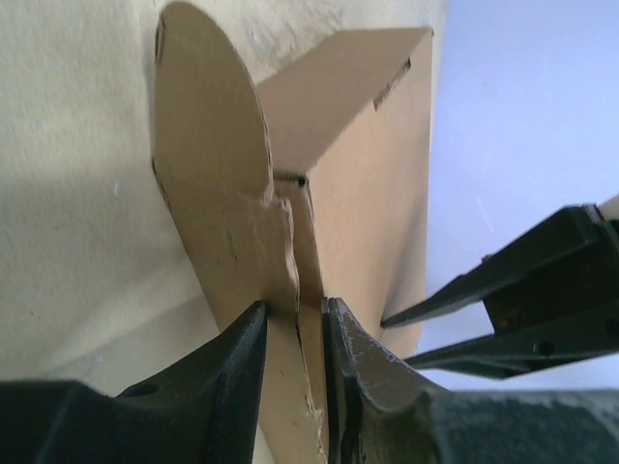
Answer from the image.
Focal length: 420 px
depth reading for the spot at (426, 361): 9.3 in
depth of the spot at (515, 300): 9.3 in
the spot at (560, 287) compared to the spot at (306, 124), nearer: The spot at (306, 124)
Euclidean distance the spot at (560, 287) to the spot at (426, 361): 3.3 in
the spot at (555, 259) vs the spot at (401, 292) closest: The spot at (555, 259)
distance camera to the spot at (137, 298): 6.0 in
